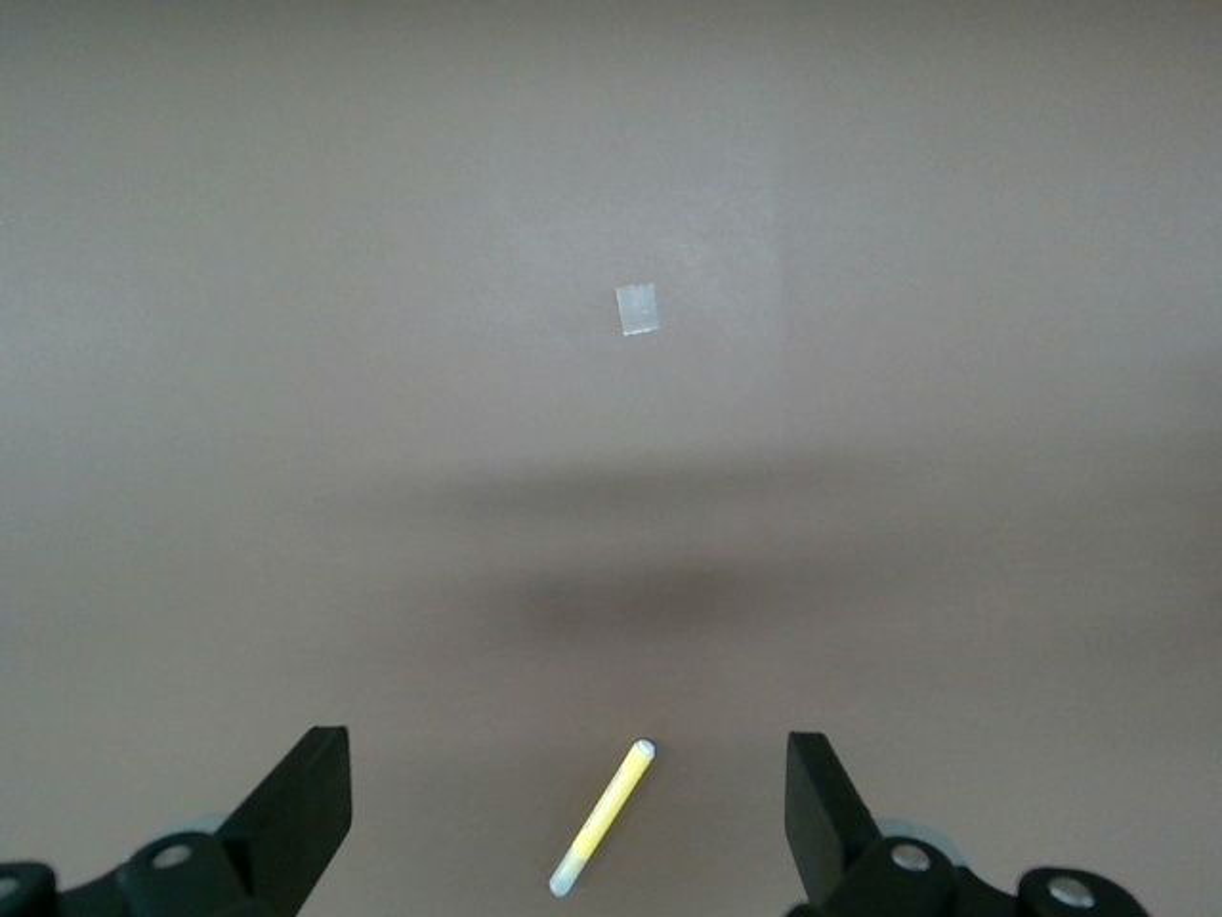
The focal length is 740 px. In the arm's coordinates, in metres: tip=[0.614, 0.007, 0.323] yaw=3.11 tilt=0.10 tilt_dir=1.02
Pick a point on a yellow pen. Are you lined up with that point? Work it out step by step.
Yellow pen: pixel (638, 755)
Where the gripper would land: (626, 473)
Offset right in the picture ≈ 0.006 m
Offset up in the picture ≈ -0.196 m
Picture right, in the arm's axes = (cos(yaw), sin(yaw)) = (cos(3.11), sin(3.11)) = (-1.000, 0.032)
Picture up, in the arm's axes = (-sin(yaw), cos(yaw)) = (-0.032, -1.000)
Move = offset right × picture right + offset up × picture up = 0.006 × (-1.000, 0.032) + (-0.196) × (-0.032, -1.000) = (0.000, 0.196) m
Goal = tip + move = (0.614, 0.007) + (0.000, 0.196) = (0.614, 0.203) m
Length of the move = √(0.000² + 0.196²) = 0.196 m
Lined up (within 0.02 m)? 0.196 ≥ 0.02, so no
